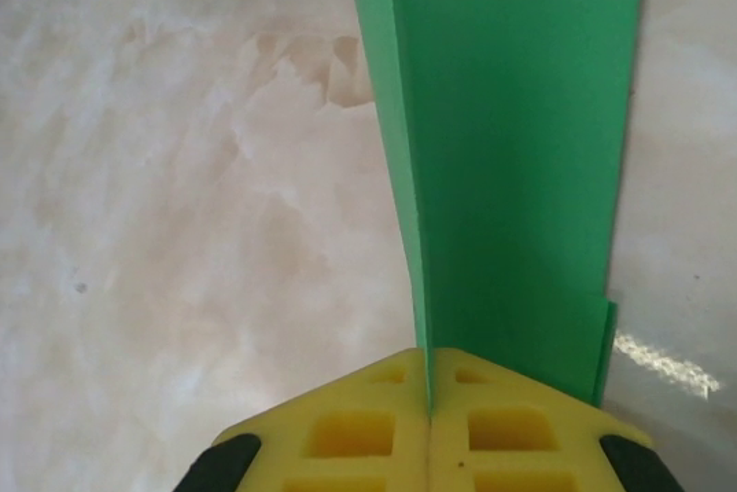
**Question:** is it lined up with the paper plane at x=515, y=110 within 1.6 cm or not
(A) Yes
(B) No
**Answer:** B

**Question:** The paper plane at x=515, y=110 — how far ahead of the fingertips along the approach axis?
(A) 2.5 cm
(B) 3.8 cm
**Answer:** B

